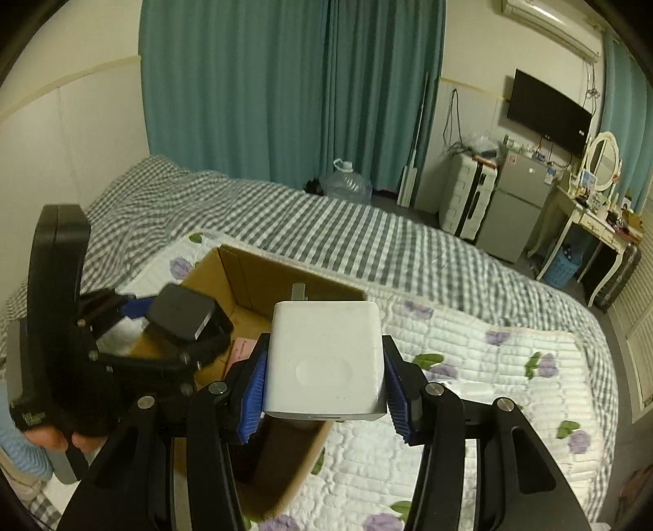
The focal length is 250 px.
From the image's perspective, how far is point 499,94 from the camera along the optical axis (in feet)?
3.741

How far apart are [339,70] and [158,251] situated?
81.04 inches

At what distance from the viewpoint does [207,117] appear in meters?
0.934

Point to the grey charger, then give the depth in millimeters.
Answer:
(179, 313), 171 millimeters

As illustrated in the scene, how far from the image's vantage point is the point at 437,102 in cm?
143.6

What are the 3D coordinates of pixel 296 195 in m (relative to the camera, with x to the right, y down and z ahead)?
(-0.065, -0.172, 0.535)

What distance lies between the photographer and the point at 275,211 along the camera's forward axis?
48.8cm

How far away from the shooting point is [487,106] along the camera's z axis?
125.7 cm

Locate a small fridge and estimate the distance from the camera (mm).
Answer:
(514, 208), 1315 mm

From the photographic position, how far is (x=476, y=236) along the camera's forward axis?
5.188ft

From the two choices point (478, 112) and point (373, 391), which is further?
point (478, 112)

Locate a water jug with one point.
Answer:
[346, 183]

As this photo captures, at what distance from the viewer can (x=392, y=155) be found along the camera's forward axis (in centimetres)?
191.7

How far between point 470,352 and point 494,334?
0.058 m

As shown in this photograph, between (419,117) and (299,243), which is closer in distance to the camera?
(299,243)

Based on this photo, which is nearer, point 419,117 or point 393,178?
point 419,117

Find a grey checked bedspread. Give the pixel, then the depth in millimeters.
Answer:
(326, 229), 442 millimeters

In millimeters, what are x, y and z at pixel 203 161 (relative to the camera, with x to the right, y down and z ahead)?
(-613, -562, 1062)

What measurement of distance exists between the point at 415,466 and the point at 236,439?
258 mm

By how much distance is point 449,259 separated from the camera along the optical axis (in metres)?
0.404

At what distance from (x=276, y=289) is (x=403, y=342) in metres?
0.172

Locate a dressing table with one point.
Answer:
(591,220)

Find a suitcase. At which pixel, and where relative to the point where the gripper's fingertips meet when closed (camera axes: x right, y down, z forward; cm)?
(465,204), offset (92.9, -50.4, 132.5)
